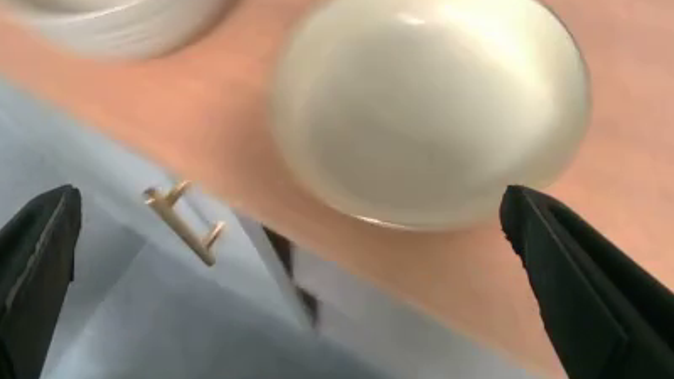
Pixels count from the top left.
1. Length of the straight line joining point [379, 250] and the shallow bowl at [433, 88]? [metres]
0.088
2. please estimate depth for point [408, 26]
[metres]
0.303
3. How far into the scene is point [379, 250], counting from the camera? [metres]
0.265
